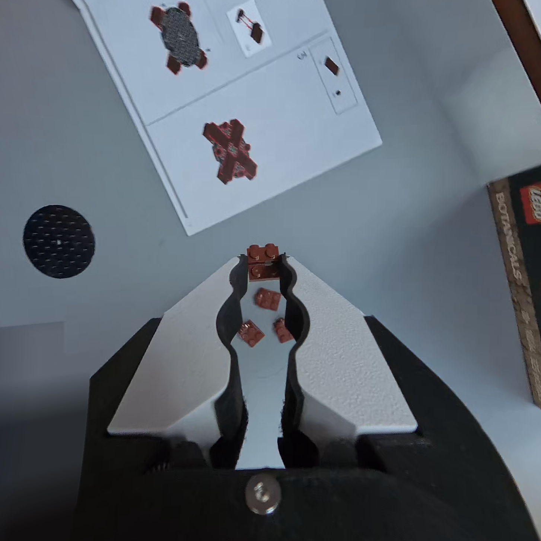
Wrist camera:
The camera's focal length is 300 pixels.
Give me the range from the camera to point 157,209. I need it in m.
0.260 m.

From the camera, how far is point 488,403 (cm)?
It's 25.5 cm away.

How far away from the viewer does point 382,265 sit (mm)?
Close to 253 mm.

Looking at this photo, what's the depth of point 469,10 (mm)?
I'd estimate 237 mm.

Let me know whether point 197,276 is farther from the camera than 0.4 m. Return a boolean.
False

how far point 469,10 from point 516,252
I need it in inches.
Roughly 7.3 in.

